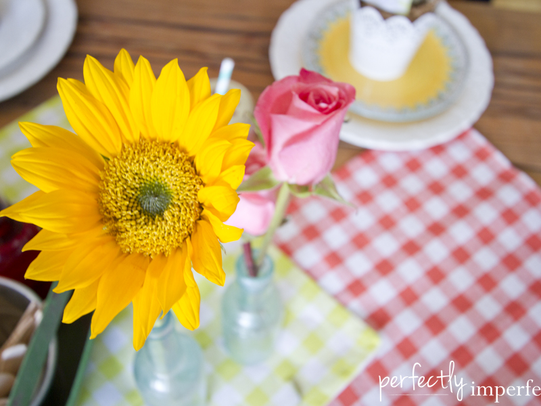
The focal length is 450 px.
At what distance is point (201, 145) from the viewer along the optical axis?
0.26m

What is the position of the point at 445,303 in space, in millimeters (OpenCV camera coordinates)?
(204, 117, 531)

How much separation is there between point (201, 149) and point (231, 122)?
29cm

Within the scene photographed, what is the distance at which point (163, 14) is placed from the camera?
2.33 ft

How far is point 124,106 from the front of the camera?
0.85 feet

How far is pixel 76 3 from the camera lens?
70 centimetres

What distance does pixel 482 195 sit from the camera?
23.6 inches

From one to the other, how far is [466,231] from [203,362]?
0.36 metres

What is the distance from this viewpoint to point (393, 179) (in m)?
0.61

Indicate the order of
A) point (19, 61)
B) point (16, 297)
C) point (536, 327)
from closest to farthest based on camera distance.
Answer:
1. point (16, 297)
2. point (536, 327)
3. point (19, 61)

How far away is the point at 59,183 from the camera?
241 mm

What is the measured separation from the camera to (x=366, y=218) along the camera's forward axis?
581 millimetres

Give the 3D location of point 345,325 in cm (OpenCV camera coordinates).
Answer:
(8, 14, 51)

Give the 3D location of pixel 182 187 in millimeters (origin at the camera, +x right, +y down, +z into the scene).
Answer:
(-53, -9, 271)

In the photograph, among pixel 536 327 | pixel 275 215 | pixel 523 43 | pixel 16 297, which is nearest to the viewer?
pixel 275 215

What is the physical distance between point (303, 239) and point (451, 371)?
0.22 meters

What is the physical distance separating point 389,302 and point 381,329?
0.11 feet

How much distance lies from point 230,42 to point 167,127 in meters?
0.47

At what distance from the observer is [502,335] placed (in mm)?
514

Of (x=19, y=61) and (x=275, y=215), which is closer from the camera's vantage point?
(x=275, y=215)

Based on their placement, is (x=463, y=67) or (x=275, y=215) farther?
(x=463, y=67)

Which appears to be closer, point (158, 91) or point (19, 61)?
point (158, 91)

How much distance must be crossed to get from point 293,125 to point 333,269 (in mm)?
323
